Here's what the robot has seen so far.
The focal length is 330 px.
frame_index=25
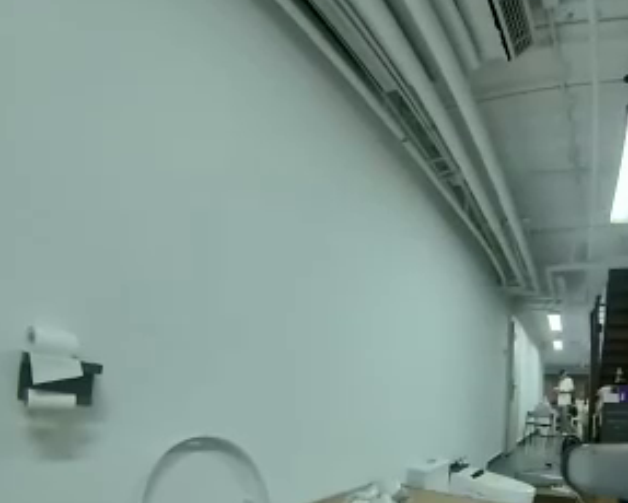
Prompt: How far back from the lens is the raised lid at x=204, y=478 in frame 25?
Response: 68cm

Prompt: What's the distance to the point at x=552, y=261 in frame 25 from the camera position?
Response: 311cm

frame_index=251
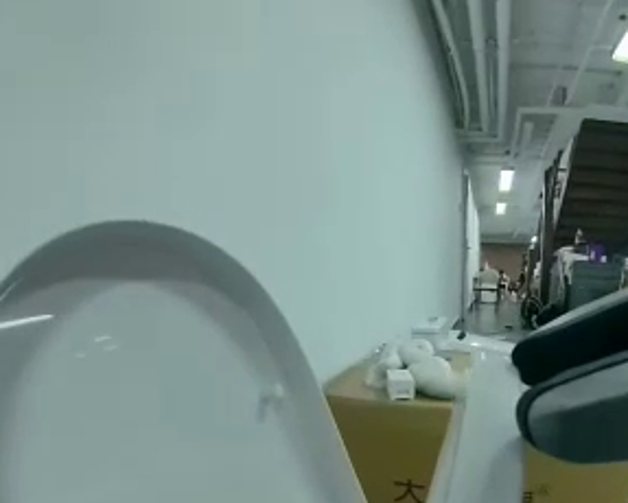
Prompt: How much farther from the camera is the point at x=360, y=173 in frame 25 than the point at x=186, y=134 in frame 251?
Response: 117cm

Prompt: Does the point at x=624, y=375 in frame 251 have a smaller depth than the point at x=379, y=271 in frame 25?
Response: yes

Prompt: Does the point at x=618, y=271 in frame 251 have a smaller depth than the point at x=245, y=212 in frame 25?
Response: no

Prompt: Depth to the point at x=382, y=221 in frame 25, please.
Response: 182cm

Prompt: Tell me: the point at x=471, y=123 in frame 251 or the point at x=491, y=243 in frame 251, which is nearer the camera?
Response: the point at x=471, y=123 in frame 251

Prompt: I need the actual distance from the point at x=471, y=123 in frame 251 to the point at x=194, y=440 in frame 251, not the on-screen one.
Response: 383cm

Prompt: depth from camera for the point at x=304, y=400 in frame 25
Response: 120cm

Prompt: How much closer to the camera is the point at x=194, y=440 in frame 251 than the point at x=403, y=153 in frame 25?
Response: 184cm

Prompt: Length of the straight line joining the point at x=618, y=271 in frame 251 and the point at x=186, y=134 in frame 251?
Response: 356cm

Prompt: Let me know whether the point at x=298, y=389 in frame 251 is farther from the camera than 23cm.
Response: yes

